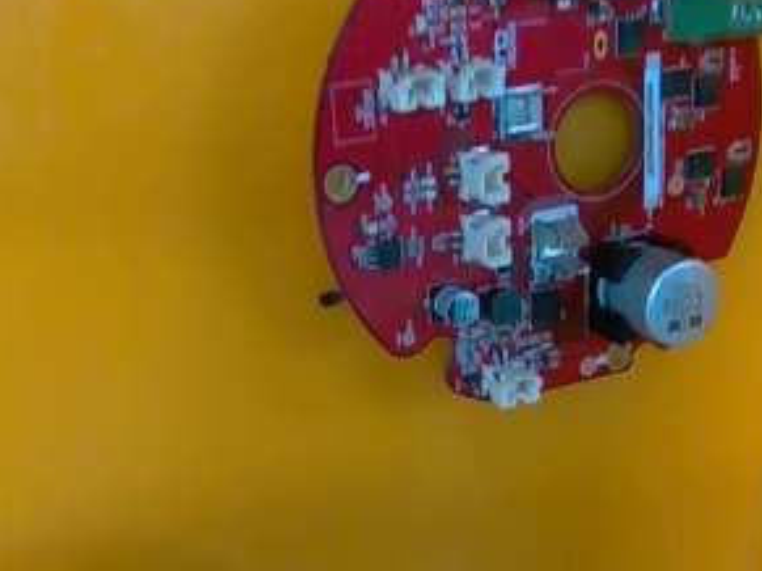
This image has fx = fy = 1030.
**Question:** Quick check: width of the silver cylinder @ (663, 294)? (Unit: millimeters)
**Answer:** 17mm

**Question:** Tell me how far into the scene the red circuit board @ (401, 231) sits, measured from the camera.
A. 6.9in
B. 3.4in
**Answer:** A.

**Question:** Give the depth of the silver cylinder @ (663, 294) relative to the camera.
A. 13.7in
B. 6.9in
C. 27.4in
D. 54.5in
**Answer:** B.

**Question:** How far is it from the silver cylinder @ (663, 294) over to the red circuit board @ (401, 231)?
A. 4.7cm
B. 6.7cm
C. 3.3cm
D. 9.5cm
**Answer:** A.

